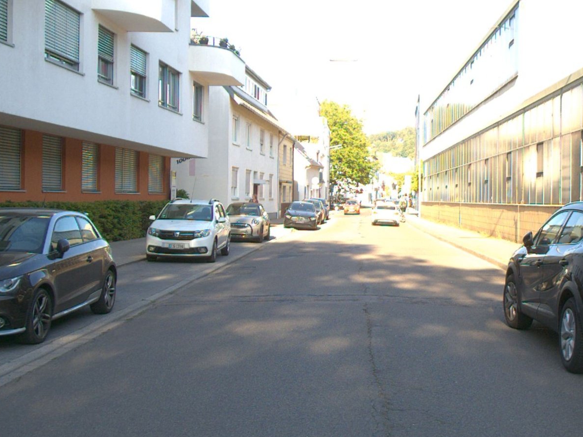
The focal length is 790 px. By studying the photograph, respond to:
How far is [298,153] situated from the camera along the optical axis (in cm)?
7484

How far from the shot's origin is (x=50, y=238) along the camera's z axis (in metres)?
9.72

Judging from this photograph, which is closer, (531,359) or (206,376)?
(206,376)

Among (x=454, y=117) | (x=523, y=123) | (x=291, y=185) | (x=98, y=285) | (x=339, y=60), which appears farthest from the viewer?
(x=291, y=185)

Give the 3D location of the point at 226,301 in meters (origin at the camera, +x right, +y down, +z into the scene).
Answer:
(-1.00, 1.23, 12.47)

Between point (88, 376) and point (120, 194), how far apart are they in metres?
22.1

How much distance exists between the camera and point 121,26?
2388 centimetres

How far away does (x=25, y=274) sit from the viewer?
346 inches

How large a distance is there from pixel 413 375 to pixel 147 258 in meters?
14.6

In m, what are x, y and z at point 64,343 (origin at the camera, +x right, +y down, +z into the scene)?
(-2.51, 1.32, 9.13)

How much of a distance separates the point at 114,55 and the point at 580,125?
13.6 meters

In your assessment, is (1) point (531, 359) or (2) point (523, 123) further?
(2) point (523, 123)

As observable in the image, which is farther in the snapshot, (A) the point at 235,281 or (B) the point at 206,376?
(A) the point at 235,281

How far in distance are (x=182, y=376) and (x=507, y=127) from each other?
81.8ft

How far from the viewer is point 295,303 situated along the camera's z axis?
1199 cm

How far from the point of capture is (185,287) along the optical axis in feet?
49.9

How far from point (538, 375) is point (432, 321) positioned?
3230 mm

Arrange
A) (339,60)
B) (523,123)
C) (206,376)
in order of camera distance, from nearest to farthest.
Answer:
(206,376) → (523,123) → (339,60)

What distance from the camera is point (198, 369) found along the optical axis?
749 cm

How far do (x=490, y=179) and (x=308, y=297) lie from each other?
22983 millimetres

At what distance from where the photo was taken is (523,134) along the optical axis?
26.9m

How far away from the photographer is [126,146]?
28.0 meters

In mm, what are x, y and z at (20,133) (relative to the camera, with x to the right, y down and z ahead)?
(-7107, -2157, 21615)
